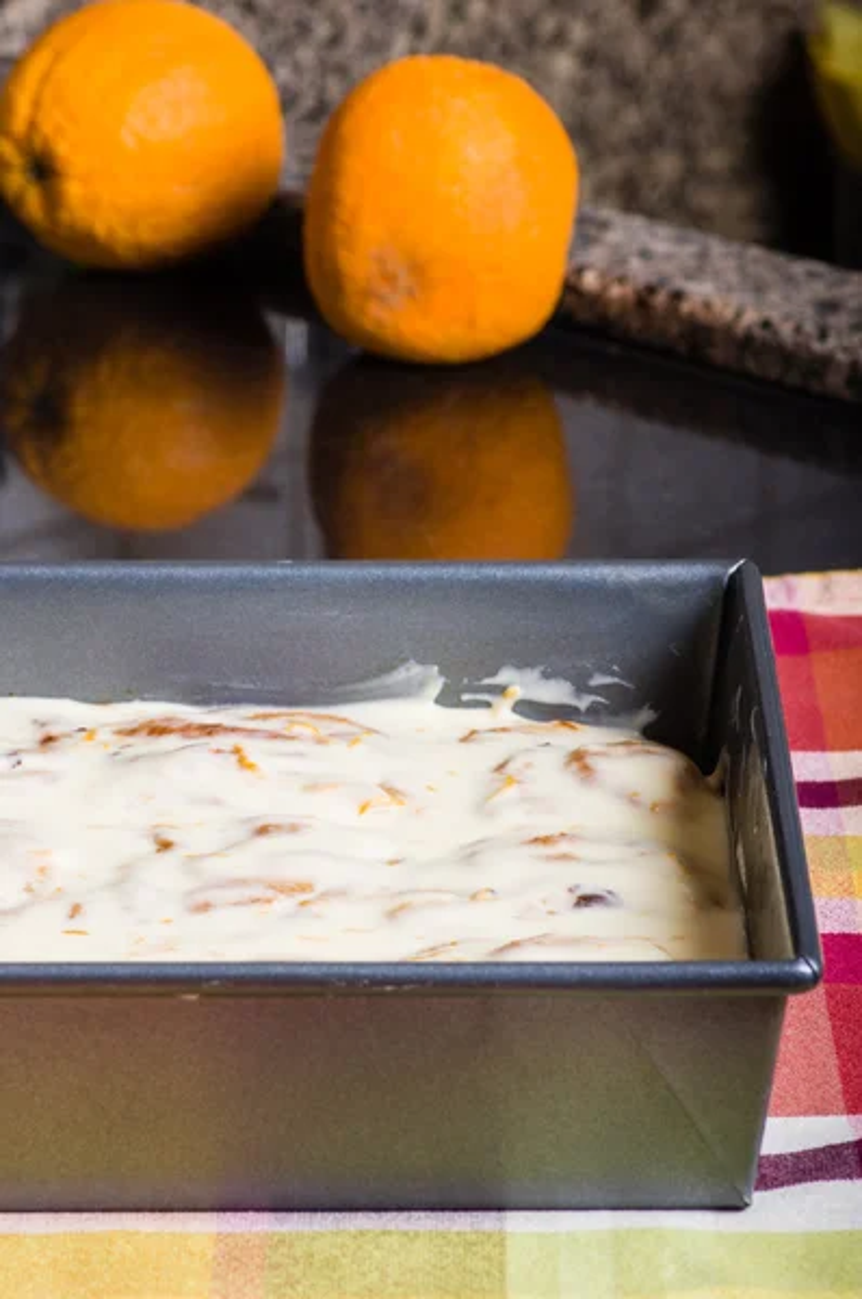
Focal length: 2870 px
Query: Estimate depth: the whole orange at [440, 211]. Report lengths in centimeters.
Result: 76.3 cm
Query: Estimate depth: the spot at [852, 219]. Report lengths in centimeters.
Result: 98.5 cm
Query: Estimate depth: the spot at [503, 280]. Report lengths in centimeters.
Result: 78.3 cm
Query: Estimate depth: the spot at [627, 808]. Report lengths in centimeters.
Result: 56.4 cm
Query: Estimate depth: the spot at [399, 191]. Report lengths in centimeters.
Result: 76.4 cm
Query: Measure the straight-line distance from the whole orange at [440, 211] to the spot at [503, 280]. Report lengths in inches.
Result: 1.2 in
